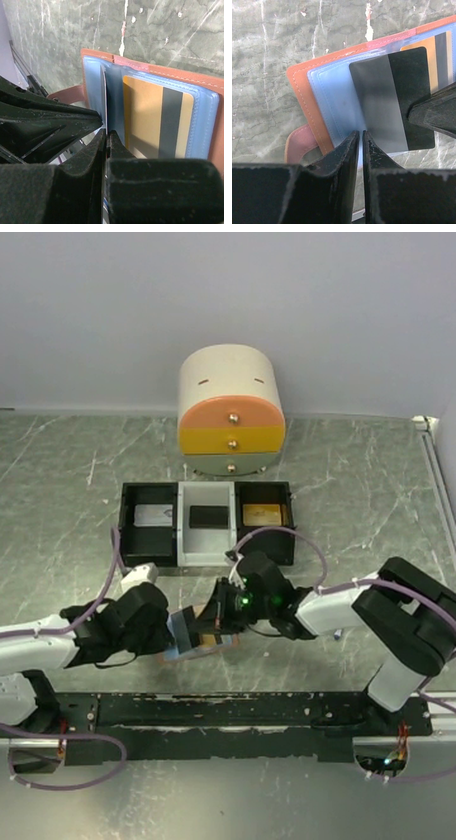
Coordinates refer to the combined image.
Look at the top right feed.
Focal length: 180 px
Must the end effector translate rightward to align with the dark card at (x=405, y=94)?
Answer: Yes
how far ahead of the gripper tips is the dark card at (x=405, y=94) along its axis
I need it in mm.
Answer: 19mm
